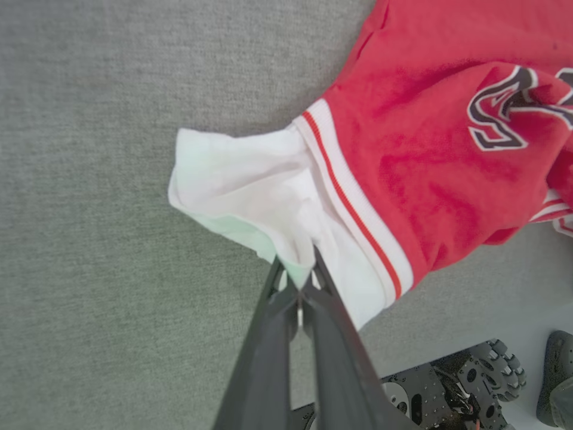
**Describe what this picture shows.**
A gripper reaches in from the bottom to some white fabric beside red fabric with striped trim and dark lettering, on a grey surface, with dark patterned items near the lower right.

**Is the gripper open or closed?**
The gripper's fingers are closed together at the tips, at the white fabric.

**Along the camera's optical axis, how much farther is the shoe at (558, 365) than point (172, 103)?**
579 millimetres

**Which of point (168, 359) and point (234, 144) is at the greater distance from the camera?**
Point (168, 359)

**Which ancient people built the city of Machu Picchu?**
The Inca built Machu Picchu.

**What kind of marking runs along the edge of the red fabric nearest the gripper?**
It has a white band with a thin red stripe running through it.

